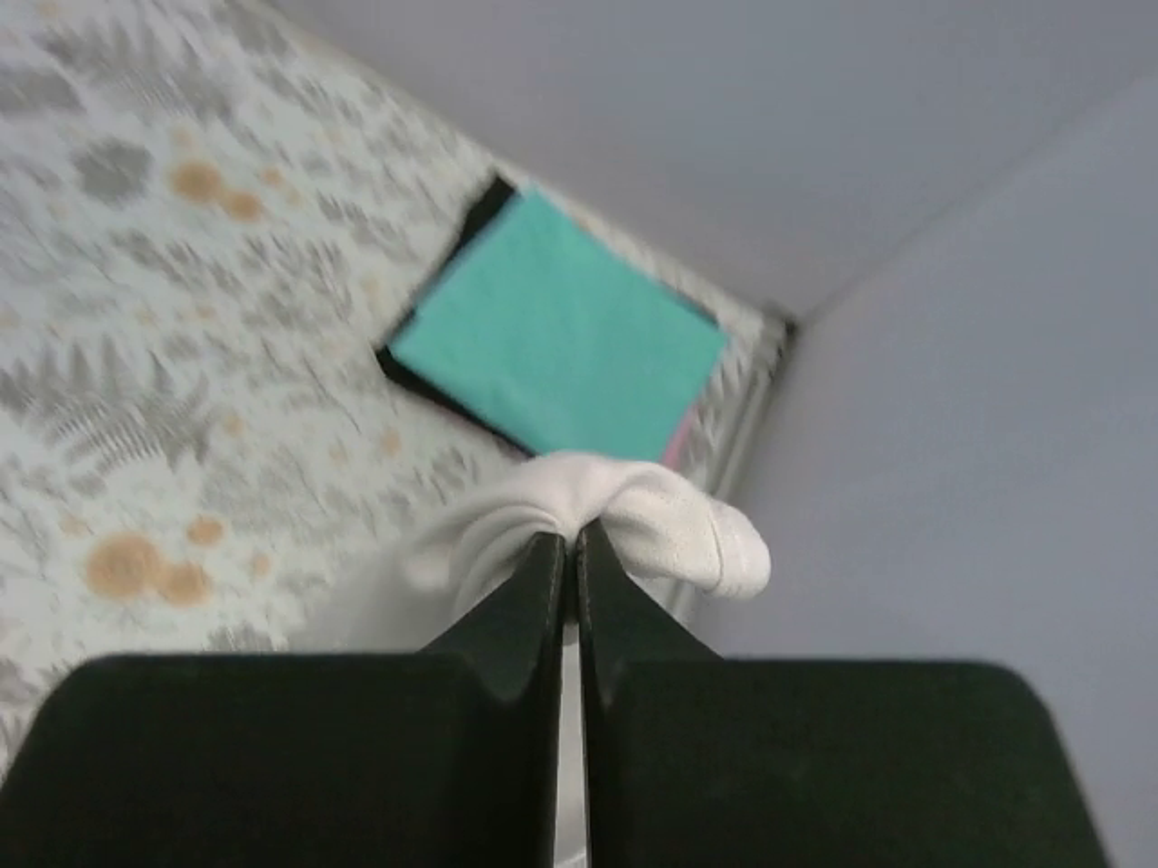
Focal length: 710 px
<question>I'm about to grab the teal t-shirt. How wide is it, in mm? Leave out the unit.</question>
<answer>226</answer>
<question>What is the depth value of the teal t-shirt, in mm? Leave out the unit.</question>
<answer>580</answer>
